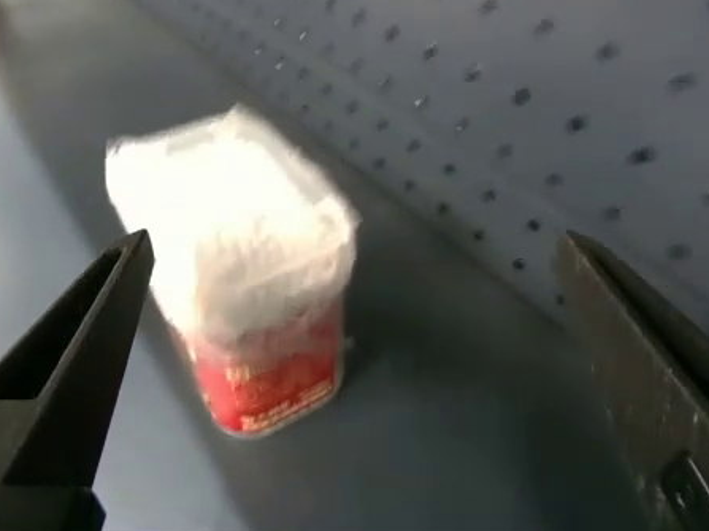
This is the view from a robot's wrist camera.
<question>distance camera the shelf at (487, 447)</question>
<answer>19.1 centimetres</answer>
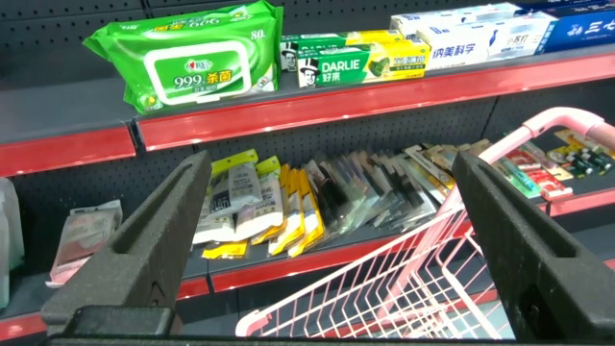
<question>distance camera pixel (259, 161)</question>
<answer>86.0 centimetres</answer>
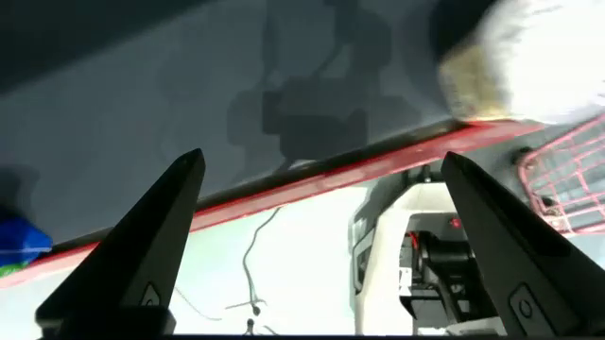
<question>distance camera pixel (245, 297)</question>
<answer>125.2 centimetres</answer>
